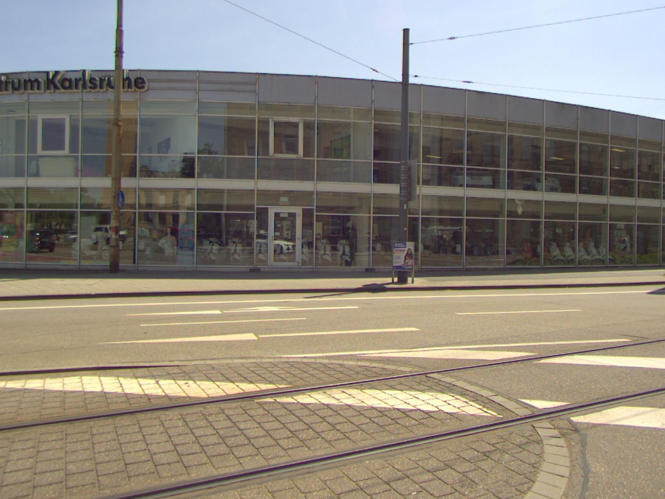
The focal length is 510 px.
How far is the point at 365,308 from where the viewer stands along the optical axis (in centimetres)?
1066

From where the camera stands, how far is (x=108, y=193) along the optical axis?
56.0 feet

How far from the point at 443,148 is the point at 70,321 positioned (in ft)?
78.3

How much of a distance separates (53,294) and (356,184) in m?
11.2

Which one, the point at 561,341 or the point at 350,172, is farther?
the point at 350,172

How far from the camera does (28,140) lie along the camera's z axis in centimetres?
2079

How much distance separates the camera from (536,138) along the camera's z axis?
81.9 ft

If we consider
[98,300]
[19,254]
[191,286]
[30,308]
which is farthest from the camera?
[19,254]

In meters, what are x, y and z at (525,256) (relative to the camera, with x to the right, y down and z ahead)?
(8.62, 0.31, 23.30)

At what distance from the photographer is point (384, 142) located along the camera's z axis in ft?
85.9

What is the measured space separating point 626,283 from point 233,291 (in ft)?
41.6

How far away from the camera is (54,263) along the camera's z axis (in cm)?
1842

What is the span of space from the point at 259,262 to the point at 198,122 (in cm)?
682

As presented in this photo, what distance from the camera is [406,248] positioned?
1628 cm

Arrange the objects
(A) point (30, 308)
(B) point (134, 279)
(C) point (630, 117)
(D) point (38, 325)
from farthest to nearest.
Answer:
(C) point (630, 117)
(B) point (134, 279)
(A) point (30, 308)
(D) point (38, 325)

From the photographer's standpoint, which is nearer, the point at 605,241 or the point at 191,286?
the point at 191,286

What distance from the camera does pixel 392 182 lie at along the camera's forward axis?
19846 millimetres

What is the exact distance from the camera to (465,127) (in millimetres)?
20800

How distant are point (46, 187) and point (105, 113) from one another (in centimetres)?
359

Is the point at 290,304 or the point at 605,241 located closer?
the point at 290,304

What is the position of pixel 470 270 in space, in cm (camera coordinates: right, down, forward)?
(523, 76, 1960)

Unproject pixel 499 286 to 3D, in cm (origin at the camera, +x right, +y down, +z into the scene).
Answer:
(502, 106, 1566)

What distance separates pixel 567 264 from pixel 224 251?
15.0m
